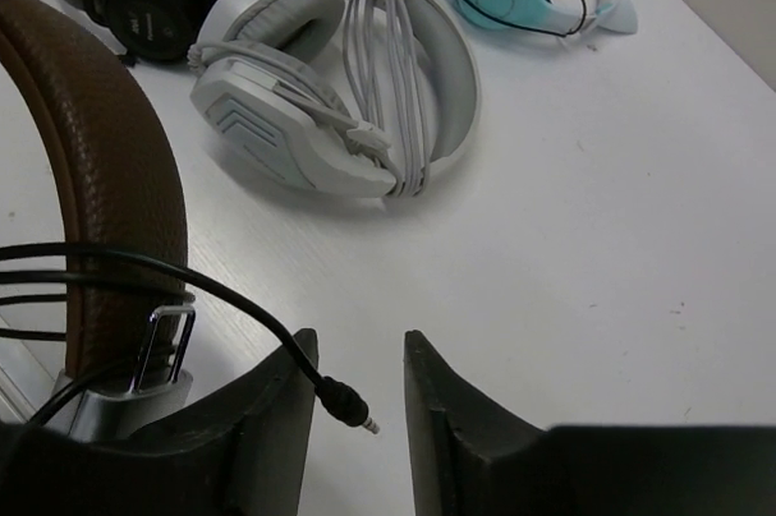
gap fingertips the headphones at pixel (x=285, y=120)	20.6cm
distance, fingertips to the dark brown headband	8.6cm
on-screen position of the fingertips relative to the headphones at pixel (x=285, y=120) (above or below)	below
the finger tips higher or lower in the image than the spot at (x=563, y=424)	higher
